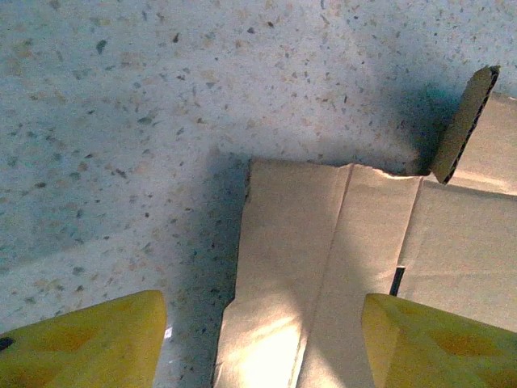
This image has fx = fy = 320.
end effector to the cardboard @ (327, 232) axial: 53 millimeters.
